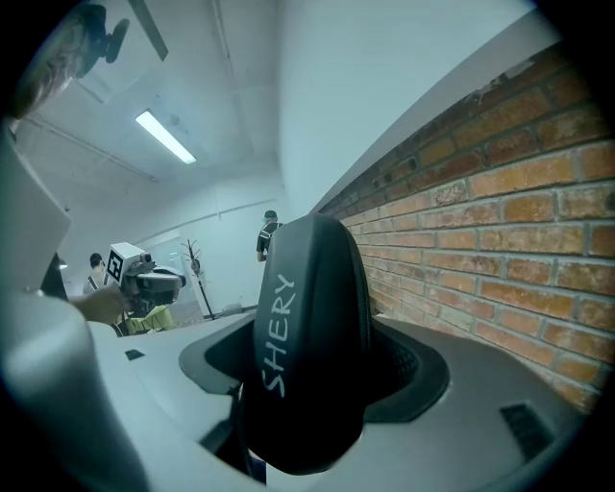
3D dist pixel x=349, y=186 to pixel x=183, y=267 (m):
3.559
sensor-to-pixel x=349, y=186 distance (m):
0.754
farther object (pixel x=296, y=332 | pixel x=360, y=135):
pixel x=360, y=135
viewer distance to pixel x=217, y=275 (m):
2.671
pixel x=183, y=267 vs pixel x=326, y=159 closest:
pixel x=326, y=159
